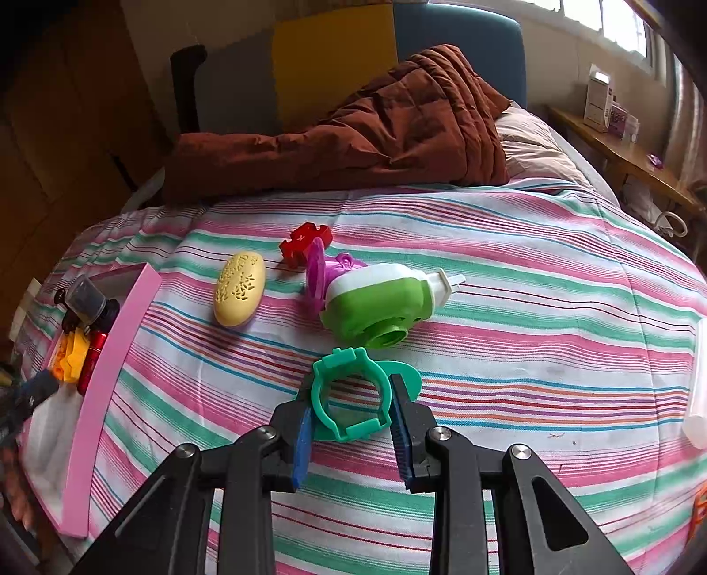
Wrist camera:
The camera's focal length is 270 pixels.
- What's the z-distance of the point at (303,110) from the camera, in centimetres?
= 65.4
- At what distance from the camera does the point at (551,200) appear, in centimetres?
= 23.6
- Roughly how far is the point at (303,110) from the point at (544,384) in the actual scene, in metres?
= 0.870
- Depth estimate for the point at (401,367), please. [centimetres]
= 13.9
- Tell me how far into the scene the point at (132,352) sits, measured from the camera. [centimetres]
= 19.4
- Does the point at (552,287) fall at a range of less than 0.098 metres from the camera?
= no
